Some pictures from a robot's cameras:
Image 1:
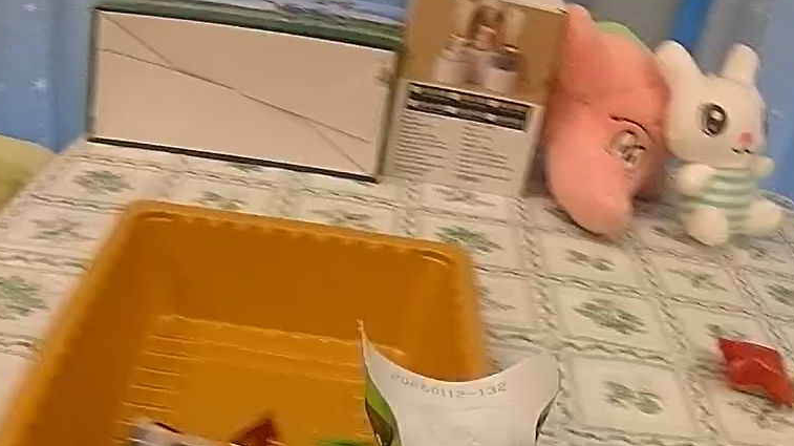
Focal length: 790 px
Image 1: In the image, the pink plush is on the right.
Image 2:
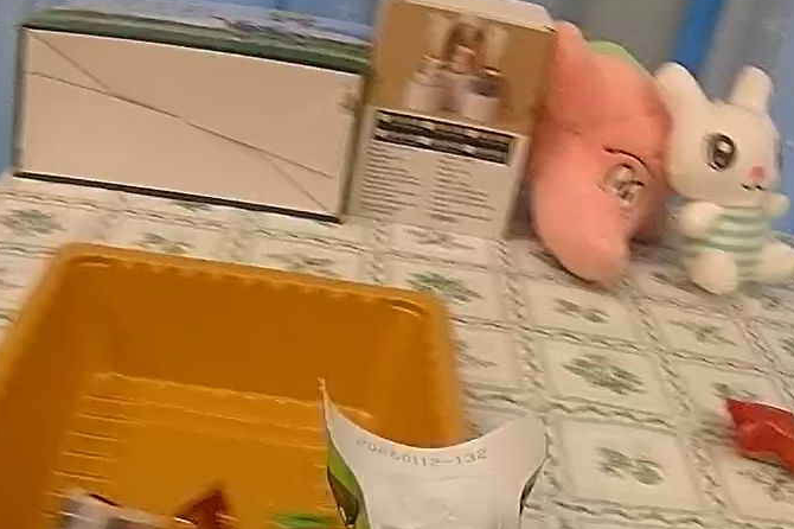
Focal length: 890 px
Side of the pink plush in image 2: right.
